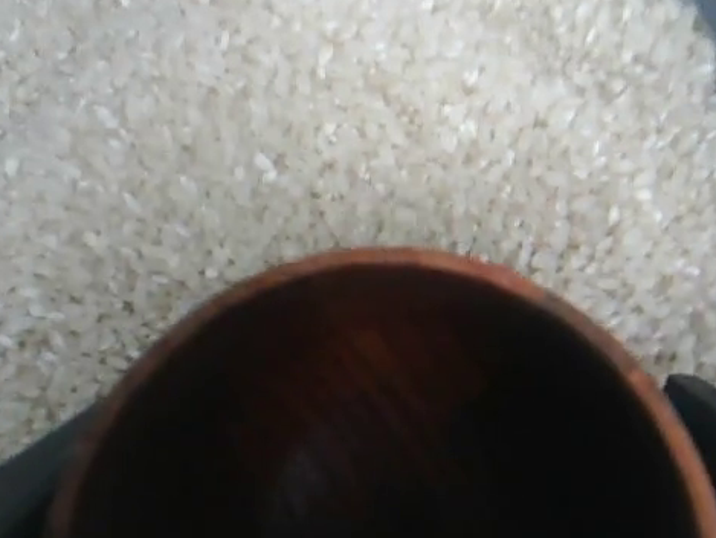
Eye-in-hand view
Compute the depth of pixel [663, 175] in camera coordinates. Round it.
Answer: 6 in
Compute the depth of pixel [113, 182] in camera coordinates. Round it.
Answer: 7 in
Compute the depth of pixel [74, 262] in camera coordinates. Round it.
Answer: 7 in
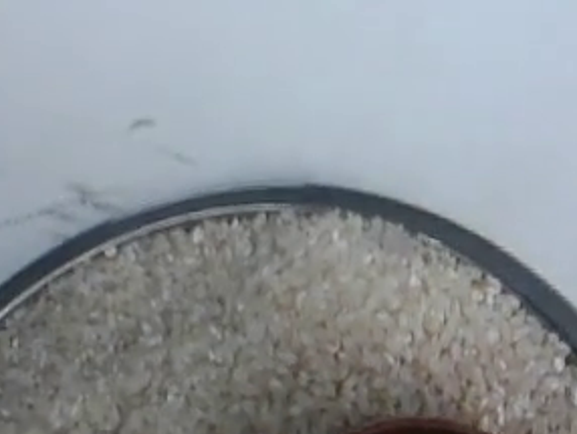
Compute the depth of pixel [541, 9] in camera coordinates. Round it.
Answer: 13 in
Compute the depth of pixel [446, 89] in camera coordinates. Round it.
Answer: 13 in
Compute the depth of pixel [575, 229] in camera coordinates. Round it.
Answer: 12 in
